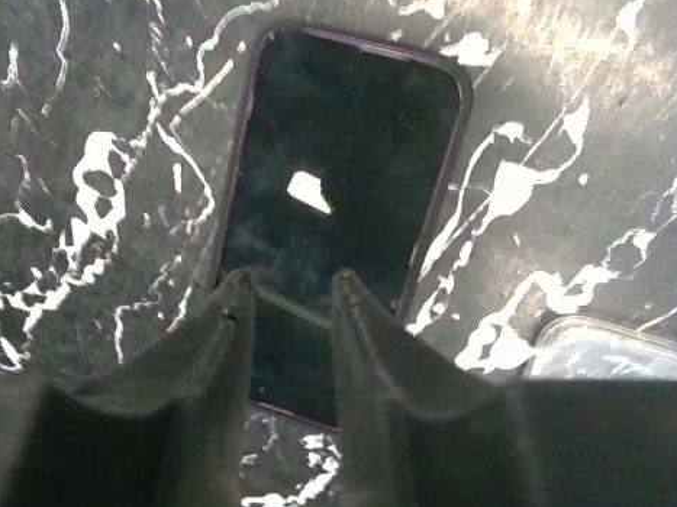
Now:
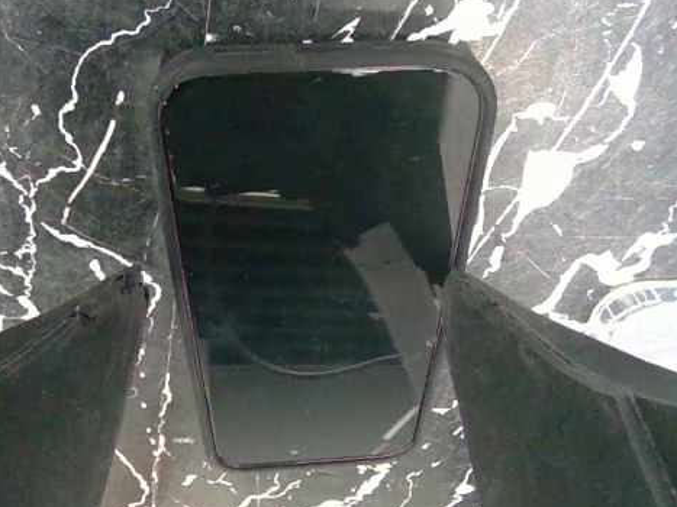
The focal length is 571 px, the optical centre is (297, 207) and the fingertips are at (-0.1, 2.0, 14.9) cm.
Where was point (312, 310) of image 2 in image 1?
[312, 238]
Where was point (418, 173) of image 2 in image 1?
[411, 139]
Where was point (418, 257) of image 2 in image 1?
[398, 219]
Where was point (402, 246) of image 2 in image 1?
[388, 205]
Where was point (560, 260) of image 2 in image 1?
[516, 271]
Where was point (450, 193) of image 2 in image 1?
[434, 164]
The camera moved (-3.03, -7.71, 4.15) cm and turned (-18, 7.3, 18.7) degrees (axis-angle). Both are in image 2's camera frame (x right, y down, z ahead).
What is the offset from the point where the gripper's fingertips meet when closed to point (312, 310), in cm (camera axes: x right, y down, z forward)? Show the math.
Match in image 1: (312, 238)
Lens distortion: small
With the camera's turn undone = (312, 238) rotated by (18, -7.3, -18.7) degrees = (219, 63)
Shift in y = 63 − 310 = -247 px
Pixels from centre = 63 − 207 = -144 px
Depth = (focal length × move down − pixels from centre × move ahead) / shift = (571 × (-7.71) − (-144) × 4.15) / (-247) = (-4402.41 − (-597.6)) / (-247) = -3804.81 / (-247) = 15.4 cm
Right of the camera = (x − centre x) × depth / focal length = (312 − 297) × 15.4 / 571 = 0.4 cm
Down from the camera = (y − centre y) × depth / focal length = (310 − 207) × 15.4 / 571 = 2.8 cm
Offset = (right, down, depth) − fingertips = (0.4, 2.8, 15.4) − (-0.1, 2.0, 14.9) = (0.5, 0.8, 0.5) cm
Between the fingers? yes
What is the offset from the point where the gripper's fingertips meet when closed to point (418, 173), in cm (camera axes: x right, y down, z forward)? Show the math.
Match in image 1: (411, 139)
Lens distortion: small
With the camera's turn undone = (411, 139) rotated by (18, -7.3, -18.7) degrees = (284, -76)
Shift in y = -76 − 173 = -249 px
Pixels from centre = -76 − 207 = -283 px
Depth = (focal length × move down − pixels from centre × move ahead) / shift = (571 × (-7.71) − (-283) × 4.15) / (-249) = (-4402.41 − (-1174.45)) / (-249) = -3227.96 / (-249) = 13.0 cm
Right of the camera = (x − centre x) × depth / focal length = (418 − 297) × 13.0 / 571 = 2.8 cm
Down from the camera = (y − centre y) × depth / focal length = (173 − 207) × 13.0 / 571 = -0.8 cm
Offset = (right, down, depth) − fingertips = (2.8, -0.8, 13.0) − (-0.1, 2.0, 14.9) = (2.9, -2.8, -1.9) cm
Between the fingers? no
